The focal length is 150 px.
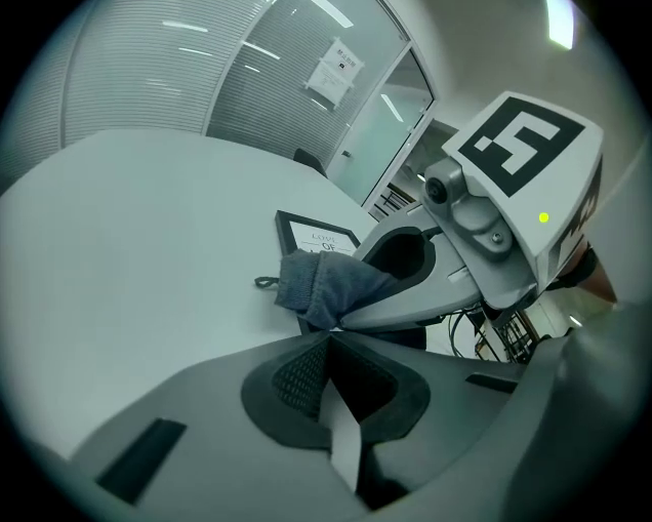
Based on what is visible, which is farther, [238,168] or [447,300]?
[238,168]

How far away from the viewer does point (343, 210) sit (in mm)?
426

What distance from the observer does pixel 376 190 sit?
218.6cm

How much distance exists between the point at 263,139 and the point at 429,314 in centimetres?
139.0

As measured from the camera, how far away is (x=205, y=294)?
0.319 ft

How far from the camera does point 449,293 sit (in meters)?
0.072

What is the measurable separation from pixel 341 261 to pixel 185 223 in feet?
0.538

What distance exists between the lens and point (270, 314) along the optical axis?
114 millimetres

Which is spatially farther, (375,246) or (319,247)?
(319,247)

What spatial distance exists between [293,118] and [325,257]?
1.387 meters

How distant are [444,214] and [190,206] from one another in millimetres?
249

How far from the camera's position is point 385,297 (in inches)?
3.88

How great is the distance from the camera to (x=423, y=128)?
1.589 metres

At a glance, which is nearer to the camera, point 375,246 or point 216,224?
point 375,246

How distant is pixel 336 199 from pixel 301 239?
332mm

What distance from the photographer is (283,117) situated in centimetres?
88.5

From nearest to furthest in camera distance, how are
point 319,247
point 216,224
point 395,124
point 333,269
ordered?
point 333,269 → point 216,224 → point 319,247 → point 395,124

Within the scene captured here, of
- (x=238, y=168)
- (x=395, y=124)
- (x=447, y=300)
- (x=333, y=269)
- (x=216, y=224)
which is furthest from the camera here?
(x=395, y=124)

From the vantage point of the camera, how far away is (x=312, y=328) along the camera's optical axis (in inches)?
4.73

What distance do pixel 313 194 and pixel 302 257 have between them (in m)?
0.349

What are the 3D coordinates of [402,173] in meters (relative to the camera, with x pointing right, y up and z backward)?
(2.195, 2.515, -3.851)

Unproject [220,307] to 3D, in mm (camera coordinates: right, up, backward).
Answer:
(-76, -34, -98)

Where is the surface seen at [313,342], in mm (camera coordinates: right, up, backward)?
(-8, -53, -95)
